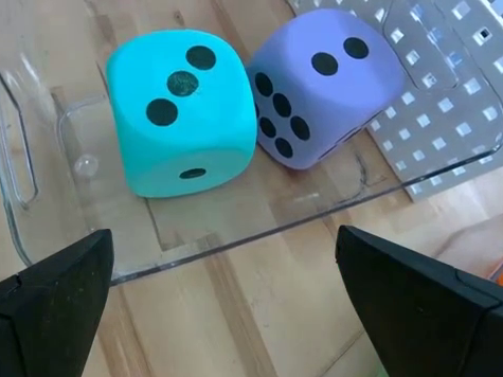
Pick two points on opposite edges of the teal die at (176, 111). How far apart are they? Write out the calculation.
Physical size ≈ 7.8 cm
Edge pixels: (116, 124), (252, 96)
Apparent size = sqrt((252 - 116)^2 + (124 - 96)^2) = 139 px
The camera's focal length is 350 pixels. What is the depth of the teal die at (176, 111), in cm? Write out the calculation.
Depth = focal length * physical size / apparent size = 350 * 7.8 / 139 = 19.6 cm
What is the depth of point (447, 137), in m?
0.23
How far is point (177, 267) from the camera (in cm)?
24.1
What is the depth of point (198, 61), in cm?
20.0
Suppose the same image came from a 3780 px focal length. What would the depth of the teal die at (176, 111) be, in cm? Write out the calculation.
Depth = focal length * physical size / apparent size = 3780 * 7.8 / 139 = 212.1 cm
